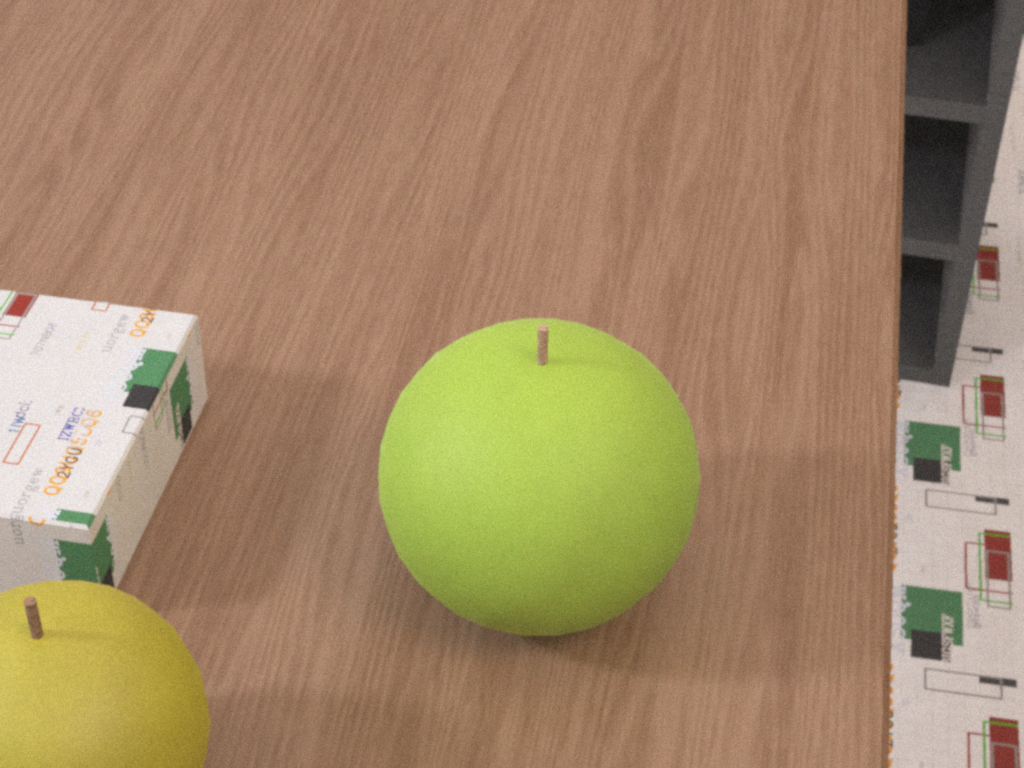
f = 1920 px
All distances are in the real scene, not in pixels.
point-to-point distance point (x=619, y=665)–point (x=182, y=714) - 11.6 cm.
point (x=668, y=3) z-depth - 71.5 cm.
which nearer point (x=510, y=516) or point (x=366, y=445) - Point (x=510, y=516).
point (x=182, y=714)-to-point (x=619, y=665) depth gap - 6.7 cm.
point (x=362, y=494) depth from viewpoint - 51.1 cm.
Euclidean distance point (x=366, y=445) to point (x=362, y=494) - 1.9 cm.
